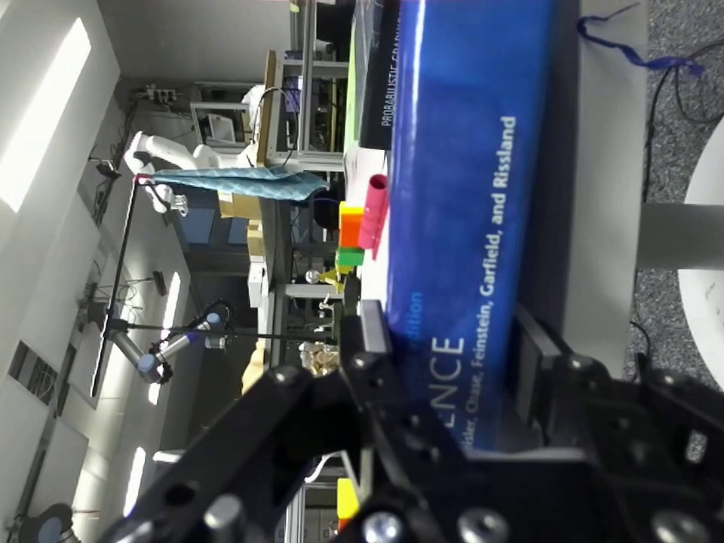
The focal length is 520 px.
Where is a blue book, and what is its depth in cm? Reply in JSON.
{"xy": [461, 188], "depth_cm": 12.8}
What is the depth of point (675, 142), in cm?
119.7
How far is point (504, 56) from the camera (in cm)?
11.9
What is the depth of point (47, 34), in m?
3.006
